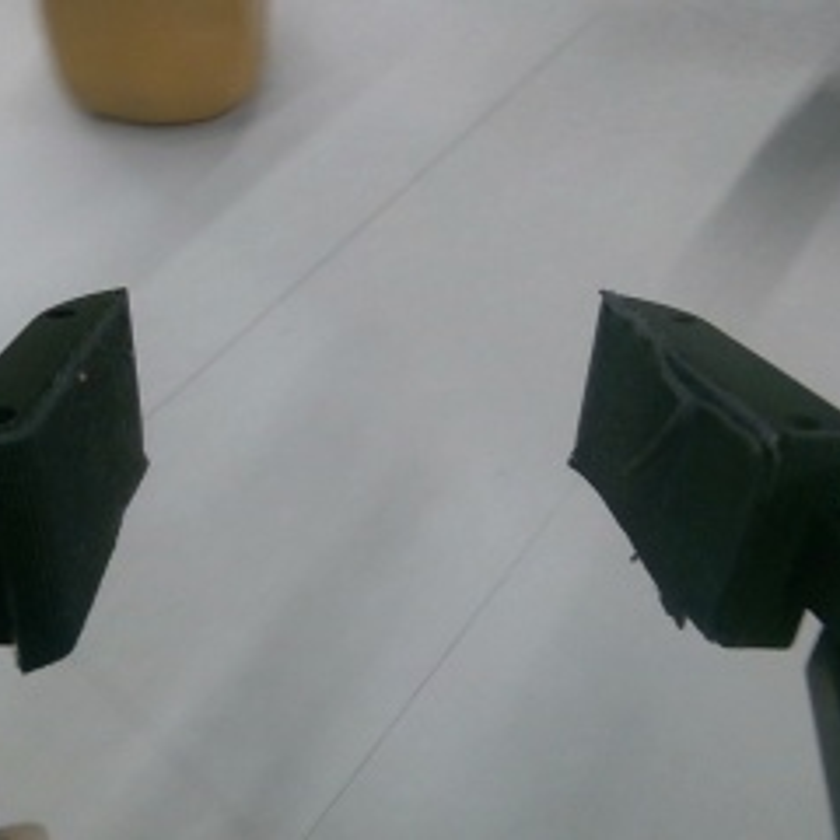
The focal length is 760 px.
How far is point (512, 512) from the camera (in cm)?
18.5
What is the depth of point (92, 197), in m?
0.23
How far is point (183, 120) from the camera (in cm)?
23.8
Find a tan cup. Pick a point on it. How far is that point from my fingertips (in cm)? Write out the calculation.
Where the fingertips would meet: pixel (345, 387), depth ≈ 10.8 cm
Tan cup: pixel (159, 57), depth ≈ 21.7 cm
Ahead = object depth − fingertip depth = 21.7 − 10.8 = 10.9 cm
Right of the fingertips ≈ -4.8 cm
Down from the fingertips ≈ -9.9 cm
Total distance = √(ahead² + right² + down²) = √(10.9² + (-4.8)² + (-9.9)²) = 15.5 cm
